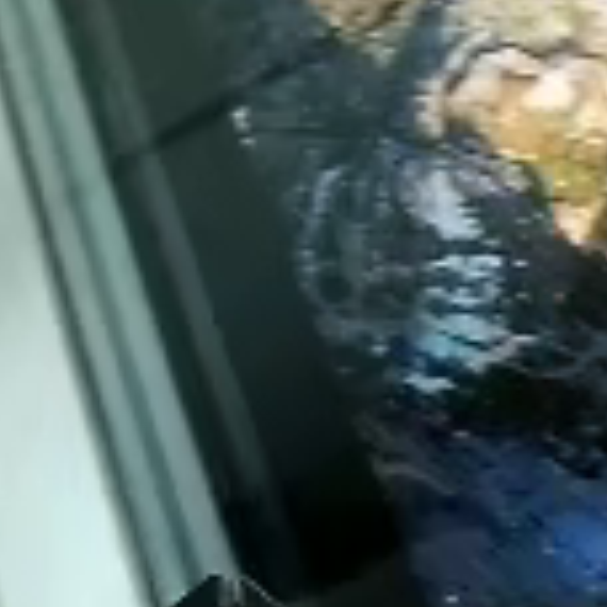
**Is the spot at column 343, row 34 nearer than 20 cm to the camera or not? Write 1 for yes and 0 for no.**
0

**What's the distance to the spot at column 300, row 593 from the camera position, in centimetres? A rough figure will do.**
The depth is 47 cm.

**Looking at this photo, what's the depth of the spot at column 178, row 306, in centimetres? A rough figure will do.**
58 cm from the camera.

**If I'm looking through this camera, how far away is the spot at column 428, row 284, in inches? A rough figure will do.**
20 in.

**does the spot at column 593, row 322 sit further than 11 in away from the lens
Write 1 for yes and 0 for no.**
1

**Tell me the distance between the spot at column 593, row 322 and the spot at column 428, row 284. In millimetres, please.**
Somewhere around 74 mm.

